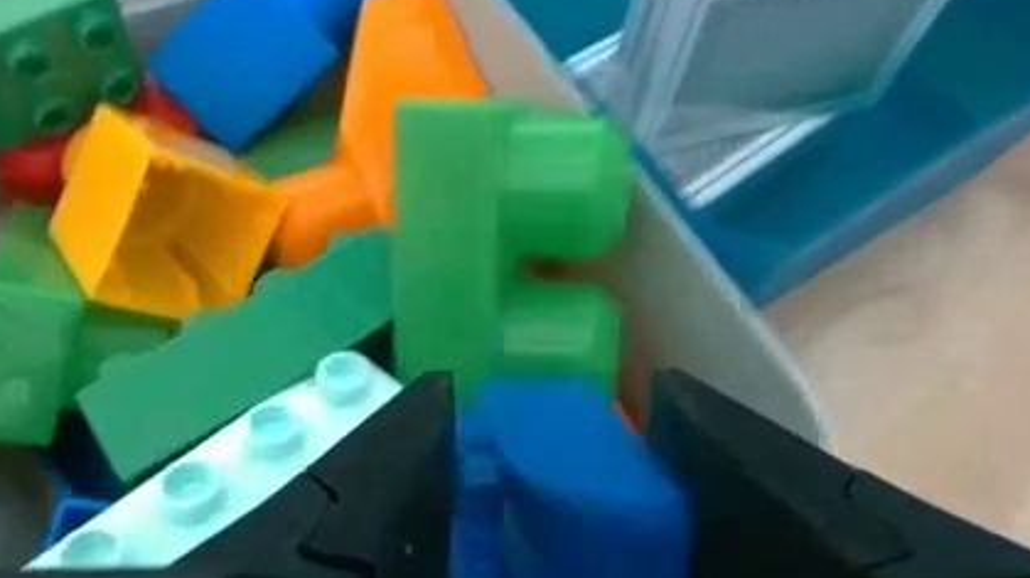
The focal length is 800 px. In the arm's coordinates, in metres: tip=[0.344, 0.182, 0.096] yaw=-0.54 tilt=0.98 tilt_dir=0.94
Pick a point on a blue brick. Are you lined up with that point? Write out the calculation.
Blue brick: at (556, 468)
Spot straight below the gripper: (543, 399)
Error right in the image ≈ -0.001 m
Error up in the image ≈ -0.014 m
Image right, in the arm's axes = (cos(yaw), sin(yaw)) = (cos(-0.54), sin(-0.54)) = (0.858, -0.514)
Image up, in the arm's axes = (-sin(yaw), cos(yaw)) = (0.514, 0.858)
Move = error right · image right + error up · image up = -0.001 · (0.858, -0.514) + (-0.014) · (0.514, 0.858) = (-0.008, -0.011) m
Goal = tip + move = (0.344, 0.182) + (-0.008, -0.011) = (0.336, 0.171) m
Length of the move = √((-0.008)² + (-0.011)²) = 0.014 m
Lined up (within 0.02 m)? 0.014 < 0.02, so yes
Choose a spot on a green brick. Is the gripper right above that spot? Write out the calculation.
Green brick: at (502, 249)
Spot straight below the gripper: (543, 399)
Error right in the image ≈ -0.002 m
Error up in the image ≈ 0.038 m
Image right, in the arm's axes = (cos(yaw), sin(yaw)) = (cos(-0.54), sin(-0.54)) = (0.858, -0.514)
Image up, in the arm's axes = (-sin(yaw), cos(yaw)) = (0.514, 0.858)
Move = error right · image right + error up · image up = -0.002 · (0.858, -0.514) + 0.038 · (0.514, 0.858) = (0.018, 0.034) m
Goal = tip + move = (0.344, 0.182) + (0.018, 0.034) = (0.362, 0.216) m
Length of the move = √(0.018² + 0.034²) = 0.038 m
Lined up (within 0.02 m)? 0.038 ≥ 0.02, so no
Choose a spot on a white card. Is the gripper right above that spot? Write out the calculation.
White card: at (797, 15)
Spot straight below the gripper: (543, 399)
Error right in the image ≈ 0.076 m
Error up in the image ≈ 0.122 m
Image right, in the arm's axes = (cos(yaw), sin(yaw)) = (cos(-0.54), sin(-0.54)) = (0.858, -0.514)
Image up, in the arm's axes = (-sin(yaw), cos(yaw)) = (0.514, 0.858)
Move = error right · image right + error up · image up = 0.076 · (0.858, -0.514) + 0.122 · (0.514, 0.858) = (0.128, 0.066) m
Goal = tip + move = (0.344, 0.182) + (0.128, 0.066) = (0.472, 0.248) m
Length of the move = √(0.128² + 0.066²) = 0.144 m
Lined up (within 0.02 m)? 0.144 ≥ 0.02, so no
